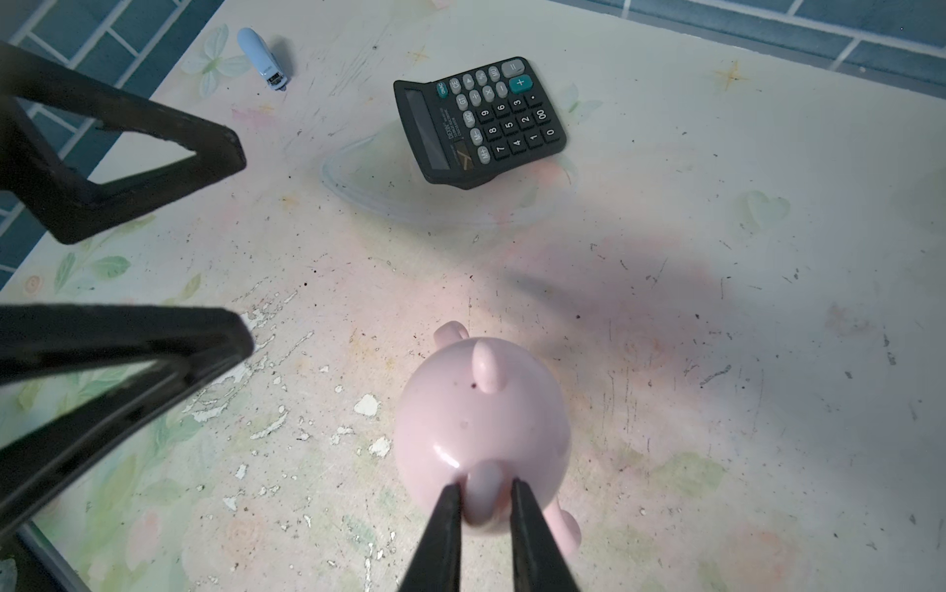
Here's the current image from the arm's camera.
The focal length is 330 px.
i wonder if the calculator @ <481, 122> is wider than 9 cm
Yes.

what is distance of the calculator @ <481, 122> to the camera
32.7 cm.

